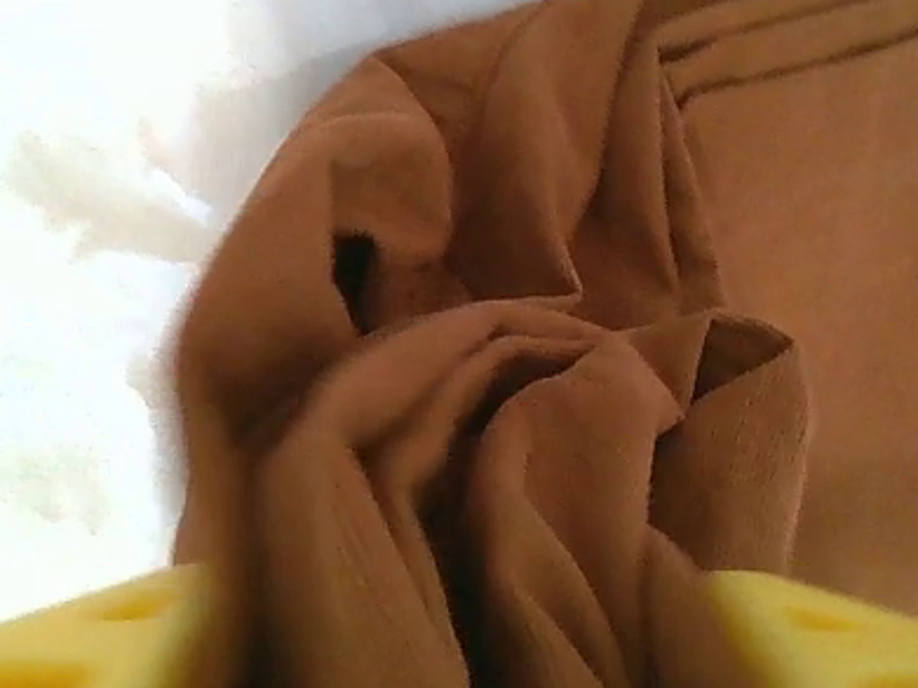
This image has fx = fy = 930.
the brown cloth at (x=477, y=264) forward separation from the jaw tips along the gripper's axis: 0.094 m.
